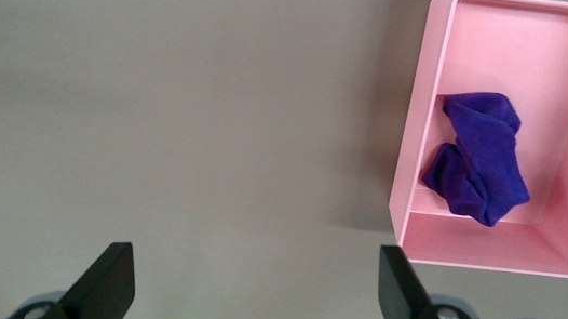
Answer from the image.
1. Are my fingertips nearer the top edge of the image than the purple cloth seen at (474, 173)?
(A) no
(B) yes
(A) no
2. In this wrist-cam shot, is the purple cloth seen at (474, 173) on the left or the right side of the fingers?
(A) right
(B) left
(A) right
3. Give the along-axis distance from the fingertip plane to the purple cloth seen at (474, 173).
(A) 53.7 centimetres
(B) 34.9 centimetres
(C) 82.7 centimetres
(B) 34.9 centimetres
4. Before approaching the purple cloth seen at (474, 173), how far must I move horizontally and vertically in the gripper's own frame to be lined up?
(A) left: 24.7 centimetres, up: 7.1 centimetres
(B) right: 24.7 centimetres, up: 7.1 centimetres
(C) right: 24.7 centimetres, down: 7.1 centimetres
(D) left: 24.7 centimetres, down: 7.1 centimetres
(C) right: 24.7 centimetres, down: 7.1 centimetres
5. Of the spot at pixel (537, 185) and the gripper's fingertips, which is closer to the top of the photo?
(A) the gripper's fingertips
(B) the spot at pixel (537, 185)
(B) the spot at pixel (537, 185)
